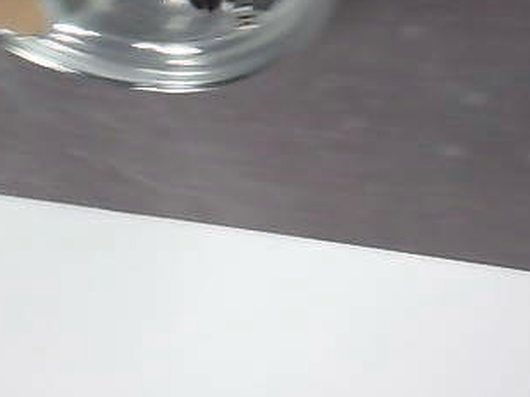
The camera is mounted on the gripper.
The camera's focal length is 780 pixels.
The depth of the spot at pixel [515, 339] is 75 cm.
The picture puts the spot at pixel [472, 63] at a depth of 53 cm.
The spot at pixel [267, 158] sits 71 cm from the camera.
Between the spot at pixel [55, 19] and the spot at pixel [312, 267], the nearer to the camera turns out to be the spot at pixel [55, 19].
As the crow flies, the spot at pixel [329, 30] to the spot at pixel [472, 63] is 10 cm.
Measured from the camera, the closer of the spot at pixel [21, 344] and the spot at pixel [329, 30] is the spot at pixel [329, 30].
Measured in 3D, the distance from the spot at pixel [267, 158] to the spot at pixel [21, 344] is 36 cm.
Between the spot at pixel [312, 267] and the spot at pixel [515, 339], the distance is 20 cm.
